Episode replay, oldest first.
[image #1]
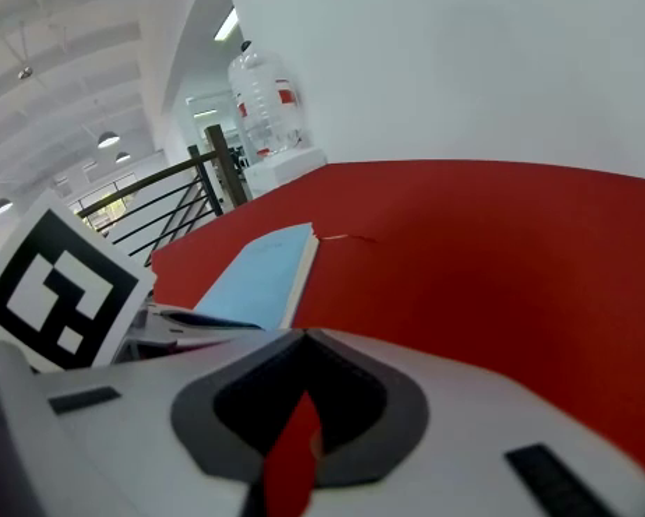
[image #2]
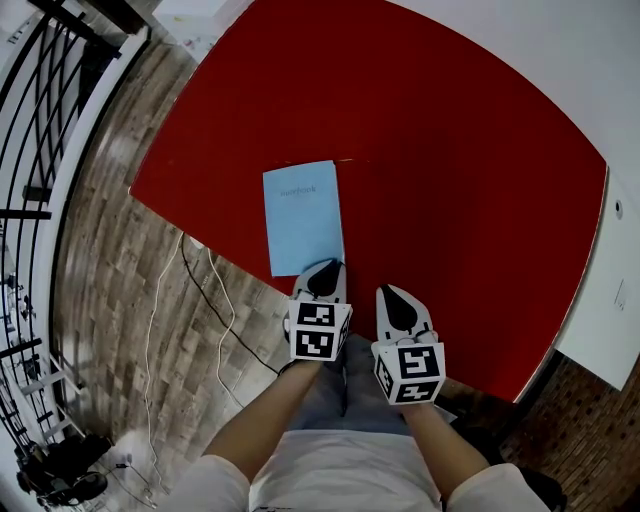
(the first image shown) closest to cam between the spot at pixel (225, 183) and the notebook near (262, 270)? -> The notebook near (262, 270)
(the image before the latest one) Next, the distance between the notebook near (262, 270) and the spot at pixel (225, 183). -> 2251 mm
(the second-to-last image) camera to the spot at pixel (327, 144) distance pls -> 833 mm
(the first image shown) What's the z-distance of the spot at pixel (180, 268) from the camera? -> 395 mm
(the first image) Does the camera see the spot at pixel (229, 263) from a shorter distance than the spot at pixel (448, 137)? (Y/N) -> Y
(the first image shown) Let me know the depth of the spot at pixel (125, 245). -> 1877 mm
